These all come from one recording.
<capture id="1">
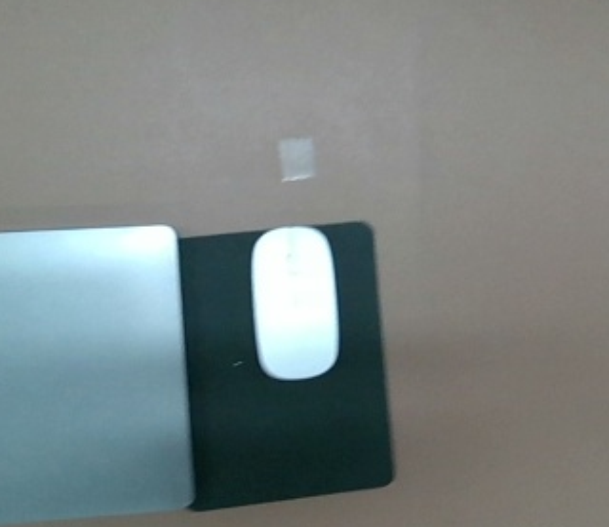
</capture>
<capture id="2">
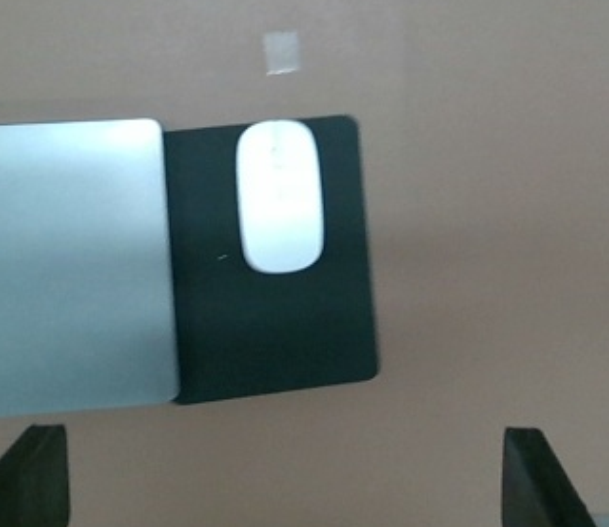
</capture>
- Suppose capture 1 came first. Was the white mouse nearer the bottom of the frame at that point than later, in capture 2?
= yes
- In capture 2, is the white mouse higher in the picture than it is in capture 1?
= yes
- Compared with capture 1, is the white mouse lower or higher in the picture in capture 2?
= higher
